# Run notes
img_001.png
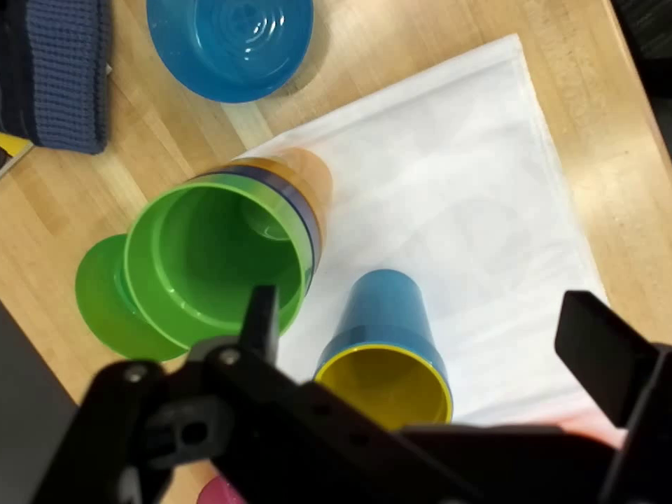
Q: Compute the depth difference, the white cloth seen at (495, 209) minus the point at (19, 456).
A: -157 cm.
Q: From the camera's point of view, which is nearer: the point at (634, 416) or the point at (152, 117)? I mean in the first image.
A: The point at (634, 416).
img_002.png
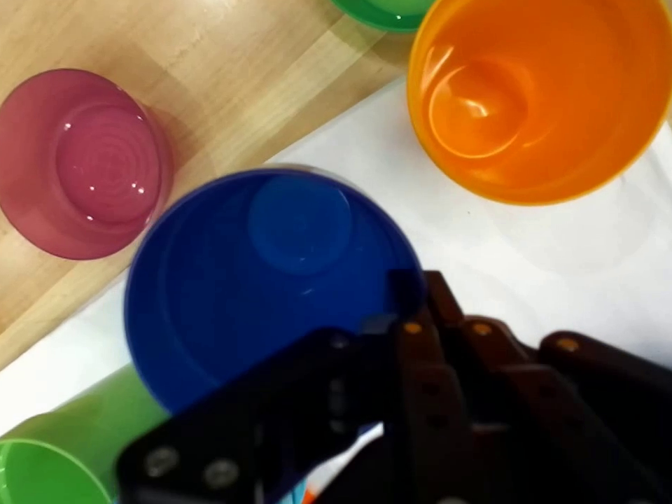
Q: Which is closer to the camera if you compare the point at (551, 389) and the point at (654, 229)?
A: The point at (551, 389).
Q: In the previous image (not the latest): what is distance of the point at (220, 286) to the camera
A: 31 cm.
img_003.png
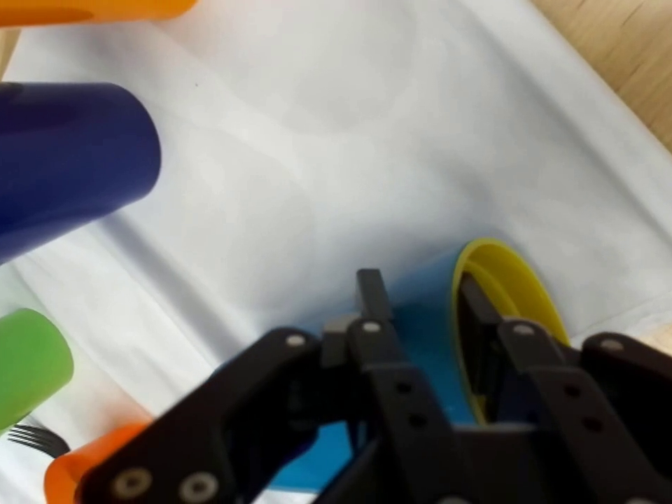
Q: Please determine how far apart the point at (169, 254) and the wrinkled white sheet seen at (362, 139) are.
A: 14 cm.
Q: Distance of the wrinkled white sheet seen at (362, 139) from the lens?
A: 23 cm.
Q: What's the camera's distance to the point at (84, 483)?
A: 8 cm.
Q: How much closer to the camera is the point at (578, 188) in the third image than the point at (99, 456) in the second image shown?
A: 5 cm.
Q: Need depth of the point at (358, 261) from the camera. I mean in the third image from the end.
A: 45 cm.
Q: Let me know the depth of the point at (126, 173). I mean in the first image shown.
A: 46 cm.
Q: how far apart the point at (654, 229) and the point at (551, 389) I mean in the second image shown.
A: 28 cm.
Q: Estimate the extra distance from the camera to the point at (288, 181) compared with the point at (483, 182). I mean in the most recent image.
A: 4 cm.
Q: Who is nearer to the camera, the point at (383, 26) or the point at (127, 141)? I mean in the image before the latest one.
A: The point at (383, 26).
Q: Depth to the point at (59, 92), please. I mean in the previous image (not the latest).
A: 34 cm.
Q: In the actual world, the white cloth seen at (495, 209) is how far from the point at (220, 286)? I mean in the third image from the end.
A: 24 cm.
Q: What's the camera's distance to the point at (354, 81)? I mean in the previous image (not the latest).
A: 33 cm.
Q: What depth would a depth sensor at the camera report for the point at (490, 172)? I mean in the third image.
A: 21 cm.
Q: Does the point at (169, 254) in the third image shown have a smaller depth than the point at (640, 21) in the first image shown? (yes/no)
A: Yes.
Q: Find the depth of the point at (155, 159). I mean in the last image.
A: 27 cm.
